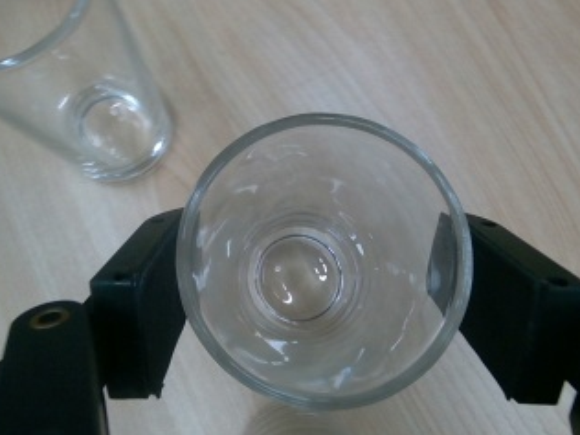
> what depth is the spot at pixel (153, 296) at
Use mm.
Somewhere near 76 millimetres.
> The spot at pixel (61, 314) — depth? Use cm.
The spot at pixel (61, 314) sits about 6.8 centimetres away.
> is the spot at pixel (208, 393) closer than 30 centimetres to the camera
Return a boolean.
true
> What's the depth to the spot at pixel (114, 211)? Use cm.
Close to 20.4 centimetres.
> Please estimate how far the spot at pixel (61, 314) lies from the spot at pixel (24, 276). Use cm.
Roughly 15.8 centimetres.
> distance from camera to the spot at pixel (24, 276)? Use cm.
Roughly 19.4 centimetres from the viewpoint.
